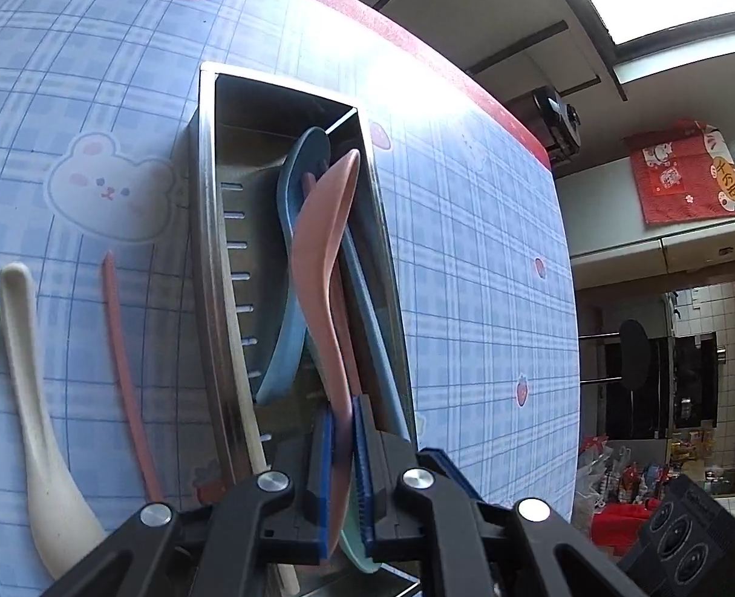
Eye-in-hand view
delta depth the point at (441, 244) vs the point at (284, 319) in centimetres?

approx. 12.1 cm

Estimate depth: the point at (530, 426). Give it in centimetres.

approx. 35.2 cm

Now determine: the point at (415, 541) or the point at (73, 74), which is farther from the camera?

the point at (73, 74)

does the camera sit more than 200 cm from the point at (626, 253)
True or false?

false

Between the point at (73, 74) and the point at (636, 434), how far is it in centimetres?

approx. 384.5 cm

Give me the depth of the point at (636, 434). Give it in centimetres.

approx. 259.4 cm

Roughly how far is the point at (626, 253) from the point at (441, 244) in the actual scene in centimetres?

approx. 156.3 cm

